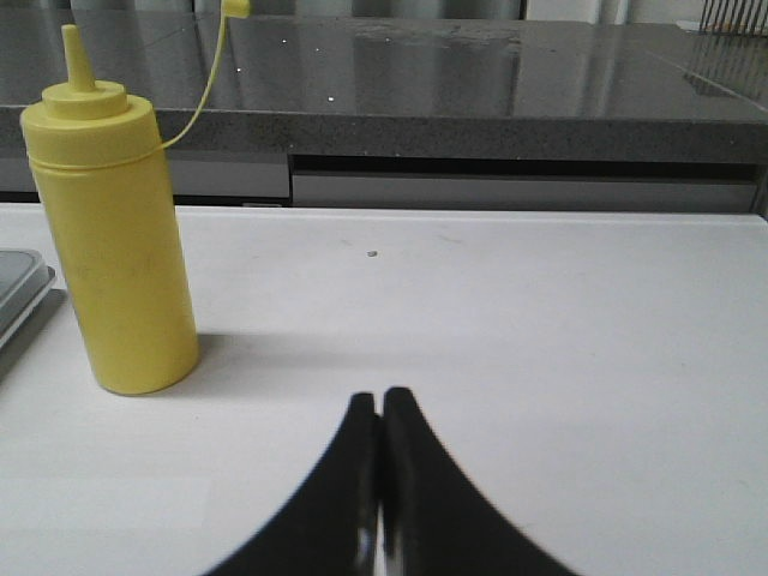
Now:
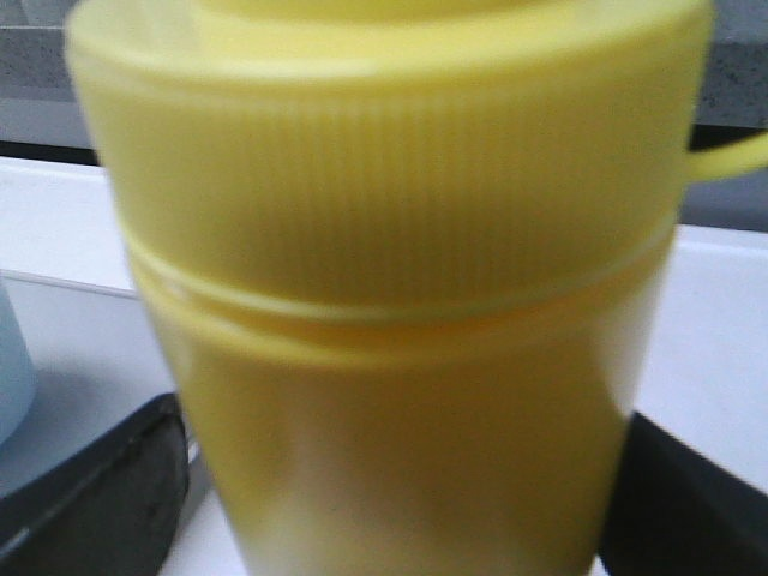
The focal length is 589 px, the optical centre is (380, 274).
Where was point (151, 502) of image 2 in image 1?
on the gripper
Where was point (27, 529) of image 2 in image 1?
on the gripper
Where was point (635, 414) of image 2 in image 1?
on the gripper
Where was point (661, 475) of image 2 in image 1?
on the gripper
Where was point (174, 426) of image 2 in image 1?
on the gripper
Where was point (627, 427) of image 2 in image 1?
on the gripper
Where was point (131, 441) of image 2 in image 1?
on the gripper
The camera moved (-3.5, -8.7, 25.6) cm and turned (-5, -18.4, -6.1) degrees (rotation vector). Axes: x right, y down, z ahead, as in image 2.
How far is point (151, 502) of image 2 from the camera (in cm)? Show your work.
In image 1: it moves with the camera, so can't triangulate
Depth ≈ 9.8 cm
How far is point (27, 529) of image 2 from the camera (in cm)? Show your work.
In image 1: it moves with the camera, so can't triangulate
Depth ≈ 7.0 cm
